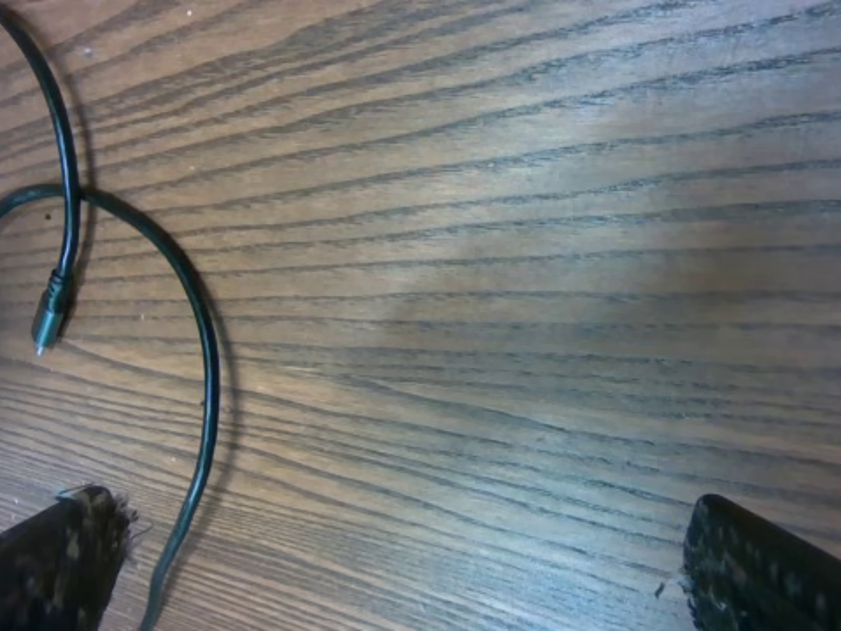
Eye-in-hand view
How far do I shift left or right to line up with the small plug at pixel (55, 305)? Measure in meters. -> left: 0.140
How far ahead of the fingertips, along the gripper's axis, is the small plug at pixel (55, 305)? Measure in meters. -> 0.128
